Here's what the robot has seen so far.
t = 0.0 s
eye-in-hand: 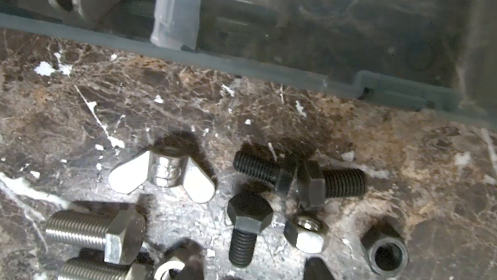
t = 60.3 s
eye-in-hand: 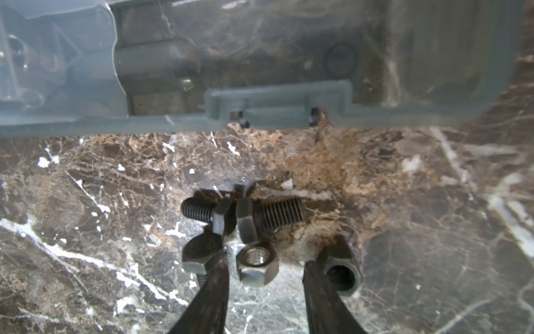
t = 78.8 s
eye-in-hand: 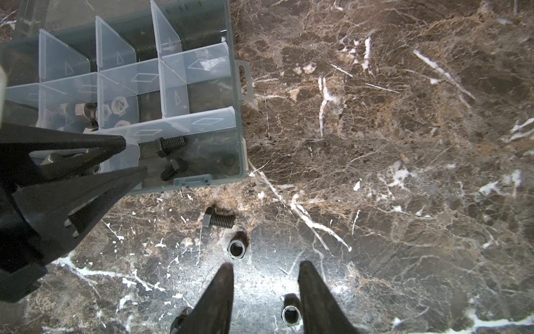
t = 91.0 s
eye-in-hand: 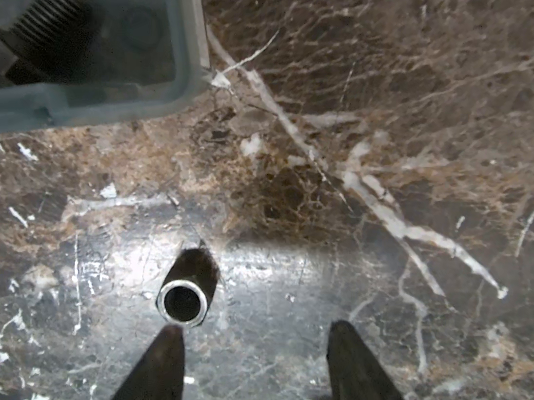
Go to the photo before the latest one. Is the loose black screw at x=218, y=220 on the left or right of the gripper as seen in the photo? Left.
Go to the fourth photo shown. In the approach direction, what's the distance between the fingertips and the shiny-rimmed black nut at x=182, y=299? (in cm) About 3.2 cm.
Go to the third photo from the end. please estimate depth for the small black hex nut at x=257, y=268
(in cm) About 9.4 cm.
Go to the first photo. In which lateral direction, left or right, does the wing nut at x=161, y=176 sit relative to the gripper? Left.
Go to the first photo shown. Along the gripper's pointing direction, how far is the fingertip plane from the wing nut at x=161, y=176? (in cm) About 5.8 cm.
